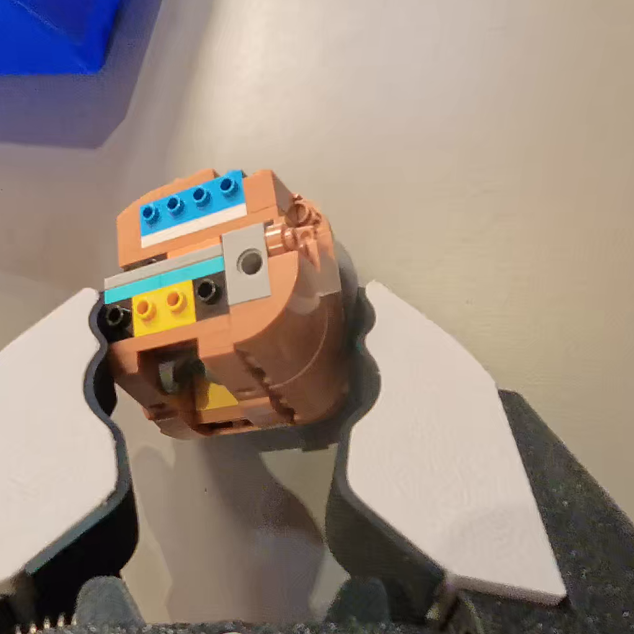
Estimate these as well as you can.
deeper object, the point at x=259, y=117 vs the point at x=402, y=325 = the point at x=259, y=117
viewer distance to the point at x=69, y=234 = 19.3 centimeters
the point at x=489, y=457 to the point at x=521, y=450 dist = 0.6 centimeters
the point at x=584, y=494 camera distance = 7.8 centimeters
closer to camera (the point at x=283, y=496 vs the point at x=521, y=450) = the point at x=521, y=450
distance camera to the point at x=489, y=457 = 8.3 centimeters
